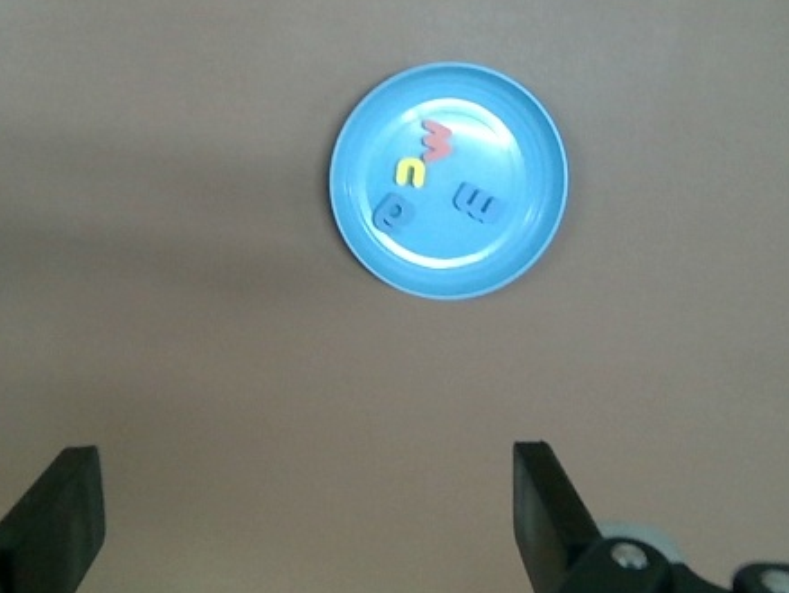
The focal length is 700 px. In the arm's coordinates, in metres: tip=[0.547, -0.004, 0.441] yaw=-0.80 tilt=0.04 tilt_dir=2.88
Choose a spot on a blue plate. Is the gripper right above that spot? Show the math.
Blue plate: at (449, 161)
Where the gripper would land: (355, 200)
Error right in the image ≈ 0.080 m
Error up in the image ≈ 0.032 m
Image right, in the arm's axes = (cos(yaw), sin(yaw)) = (cos(-0.80), sin(-0.80)) = (0.697, -0.717)
Image up, in the arm's axes = (-sin(yaw), cos(yaw)) = (0.717, 0.697)
Move = error right * image right + error up * image up = 0.080 * (0.697, -0.717) + 0.032 * (0.717, 0.697) = (0.079, -0.035) m
New position = tip + move = (0.547, -0.004) + (0.079, -0.035) = (0.626, -0.039) m
Distance to move = sqrt(0.079^2 + (-0.035)^2) = 0.086 m
Lined up (within 0.02 m)? 0.086 >= 0.02, so no
